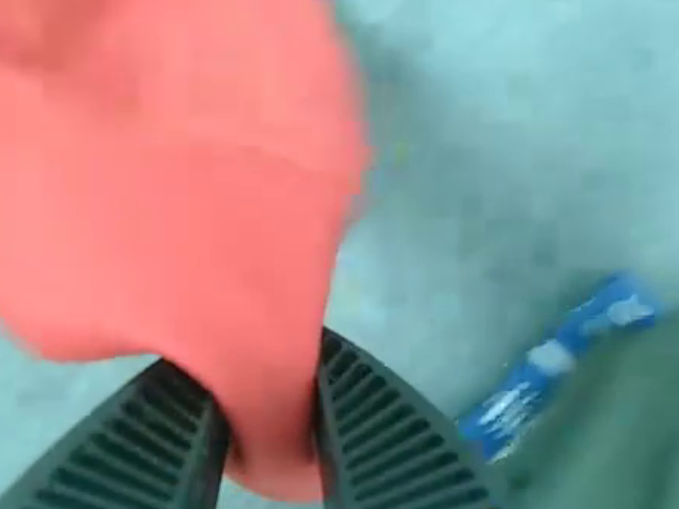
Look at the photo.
Pixel (678, 456) is how far from the camera?
(A) 27.4 centimetres
(B) 44.0 centimetres
(C) 113.3 centimetres
(D) 70.6 centimetres
Answer:
(A)
Depth check: is pixel (414, 190) in front of pixel (420, 414) from the camera's point of view?
(A) Yes
(B) No
Answer:
(B)
I want to know how far pixel (482, 77) is from the camera.
(A) 29.2 centimetres
(B) 15.1 centimetres
(C) 109.3 centimetres
(D) 56.5 centimetres
Answer:
(A)
What depth would a depth sensor at the camera report for pixel (482, 91)?
(A) 6.8 centimetres
(B) 3.3 centimetres
(C) 14.1 centimetres
(D) 29.3 centimetres
Answer:
(D)
